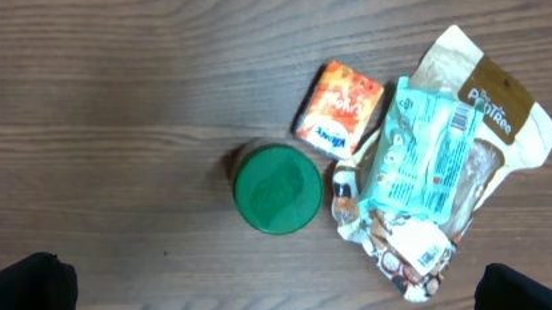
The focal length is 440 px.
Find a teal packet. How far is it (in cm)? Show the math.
Position in the image: (432, 122)
Edge pixels: (402, 213), (442, 94)
Apparent size = √((442 − 402)² + (213 − 94)²) = 126 px
Actual size ≈ 10.9 cm
Distance from the camera = focal length × actual size / apparent size = 440 × 10.9 / 126 = 38.1 cm
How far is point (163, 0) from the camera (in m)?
0.383
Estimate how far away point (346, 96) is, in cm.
37.6
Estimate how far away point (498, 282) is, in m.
0.088
